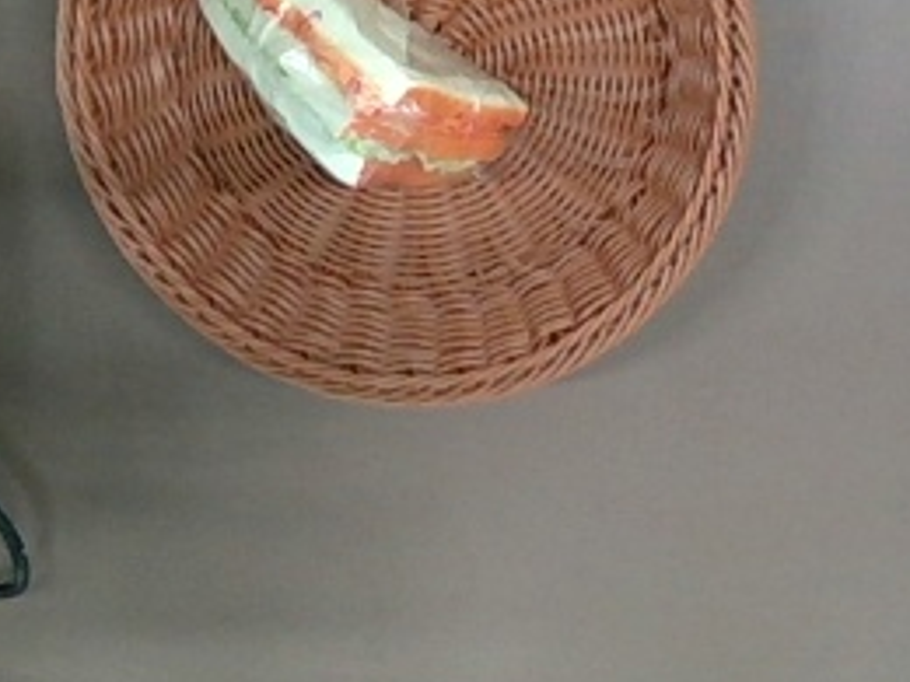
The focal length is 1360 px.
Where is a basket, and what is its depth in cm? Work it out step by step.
Location: (131, 113)
Edges: (57, 57), (754, 57)
Size in pixels = 754 - 57 = 697 px
Real size ≈ 29.3 cm
Distance = focal length × real size / size in pixels = 1360 × 29.3 / 697 = 57.2 cm
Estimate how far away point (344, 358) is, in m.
0.61
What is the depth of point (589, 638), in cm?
68.1
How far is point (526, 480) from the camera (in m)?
0.66
